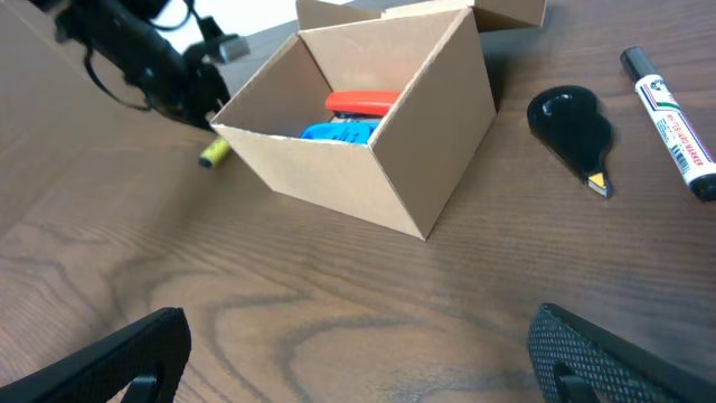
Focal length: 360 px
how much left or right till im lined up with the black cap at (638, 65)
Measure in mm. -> right 203
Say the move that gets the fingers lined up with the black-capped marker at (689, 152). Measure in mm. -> right 188 and up 11
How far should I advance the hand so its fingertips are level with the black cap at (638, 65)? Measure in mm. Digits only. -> 206
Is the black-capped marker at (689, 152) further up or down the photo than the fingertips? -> up
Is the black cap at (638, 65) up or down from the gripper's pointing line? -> up
